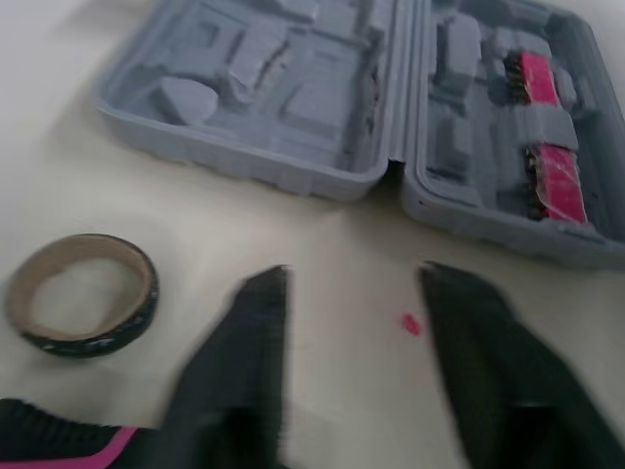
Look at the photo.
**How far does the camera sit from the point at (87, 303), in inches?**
About 5.4 in

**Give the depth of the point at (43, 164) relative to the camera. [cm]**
About 16.4 cm

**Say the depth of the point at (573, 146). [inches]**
About 7.7 in

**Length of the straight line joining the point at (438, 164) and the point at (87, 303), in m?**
About 0.149 m

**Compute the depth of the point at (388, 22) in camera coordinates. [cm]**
About 23.5 cm

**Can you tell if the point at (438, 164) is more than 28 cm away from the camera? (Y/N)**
N

